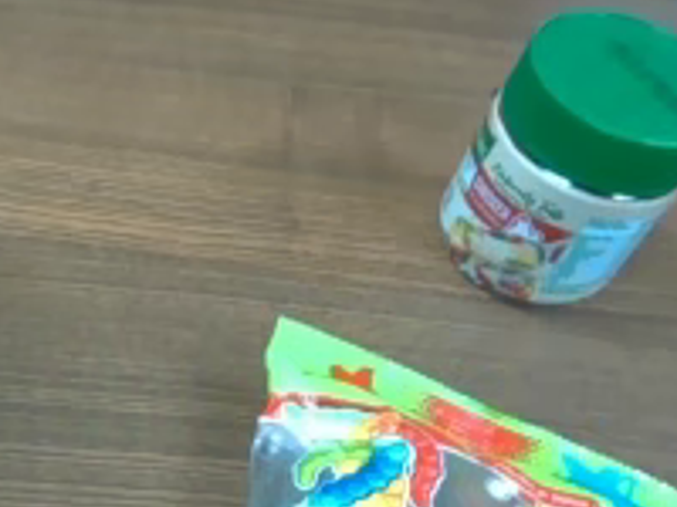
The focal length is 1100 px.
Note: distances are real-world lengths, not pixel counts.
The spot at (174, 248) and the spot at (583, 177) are 13.7 centimetres apart.
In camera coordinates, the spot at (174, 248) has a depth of 39.6 centimetres.
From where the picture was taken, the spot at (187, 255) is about 39.5 centimetres away.
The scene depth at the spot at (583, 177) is 37.7 centimetres.
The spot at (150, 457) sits 33.7 centimetres from the camera.
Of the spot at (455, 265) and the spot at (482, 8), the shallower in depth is the spot at (455, 265).
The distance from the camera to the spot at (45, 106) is 42.4 centimetres.
